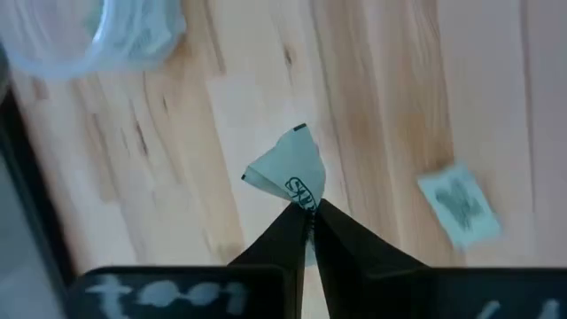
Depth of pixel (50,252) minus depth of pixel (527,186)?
About 0.127 metres.

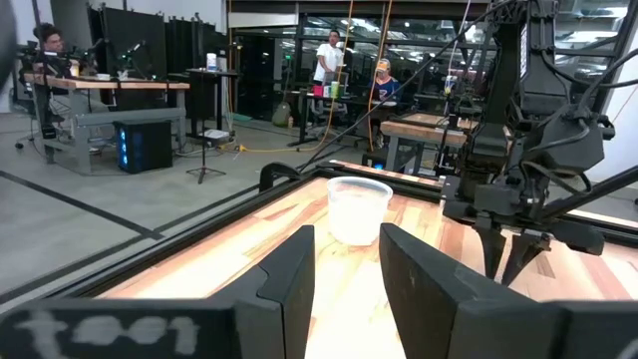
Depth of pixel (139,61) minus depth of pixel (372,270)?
About 2.594 metres.

